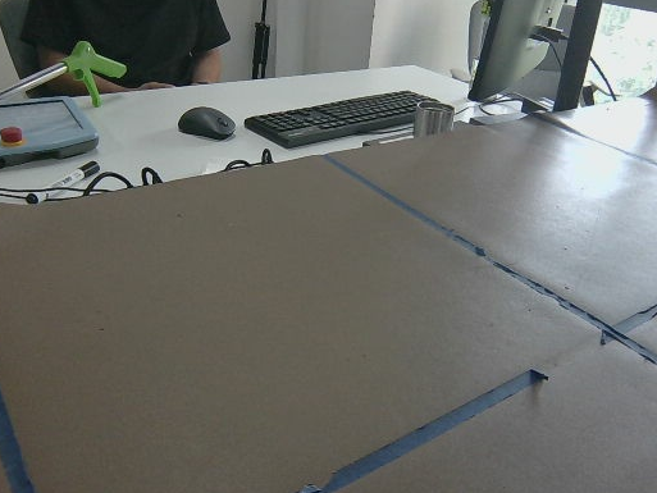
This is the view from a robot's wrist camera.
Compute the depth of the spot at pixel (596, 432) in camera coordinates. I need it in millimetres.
358 millimetres.
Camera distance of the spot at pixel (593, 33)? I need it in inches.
38.6 inches.
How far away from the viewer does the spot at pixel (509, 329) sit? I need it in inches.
17.5 inches.
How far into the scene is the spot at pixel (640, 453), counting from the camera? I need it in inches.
13.6 inches.
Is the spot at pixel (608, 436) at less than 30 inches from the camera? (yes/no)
Yes.
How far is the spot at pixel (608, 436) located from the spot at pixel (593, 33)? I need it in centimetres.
82.3 centimetres.
